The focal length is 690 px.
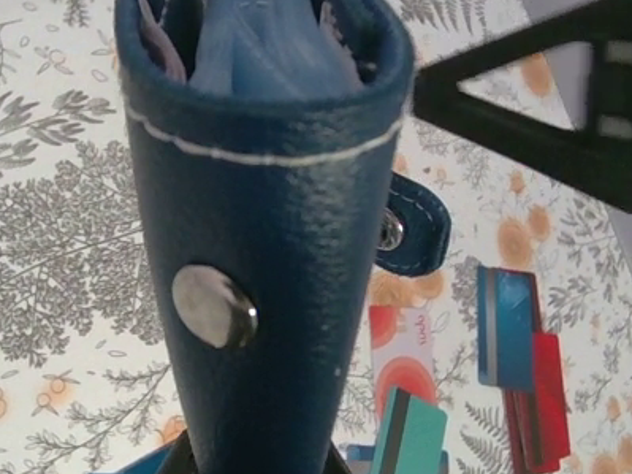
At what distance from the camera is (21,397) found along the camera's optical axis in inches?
11.74

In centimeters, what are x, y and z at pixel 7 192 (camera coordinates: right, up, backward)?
(-14.7, 2.1, -31.1)

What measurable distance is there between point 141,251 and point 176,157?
318 millimetres

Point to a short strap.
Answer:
(414, 224)

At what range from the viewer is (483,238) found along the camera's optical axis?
529 mm

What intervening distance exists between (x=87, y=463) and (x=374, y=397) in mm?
183

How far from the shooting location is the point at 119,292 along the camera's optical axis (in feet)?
1.107

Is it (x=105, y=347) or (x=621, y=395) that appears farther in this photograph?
(x=621, y=395)

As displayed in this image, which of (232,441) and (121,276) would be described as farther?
(121,276)

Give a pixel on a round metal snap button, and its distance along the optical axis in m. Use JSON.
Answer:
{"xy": [214, 308], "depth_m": 0.048}

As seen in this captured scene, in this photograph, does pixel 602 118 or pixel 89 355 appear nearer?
pixel 602 118

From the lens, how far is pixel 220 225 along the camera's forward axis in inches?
1.75

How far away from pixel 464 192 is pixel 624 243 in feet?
0.711

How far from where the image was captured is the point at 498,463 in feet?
1.598

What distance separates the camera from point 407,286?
46.8 centimetres

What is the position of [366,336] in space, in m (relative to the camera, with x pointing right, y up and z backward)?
(0.030, -0.062, -0.435)

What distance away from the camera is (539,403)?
525 millimetres

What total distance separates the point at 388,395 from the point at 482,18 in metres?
0.337

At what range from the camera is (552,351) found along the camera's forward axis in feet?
1.792
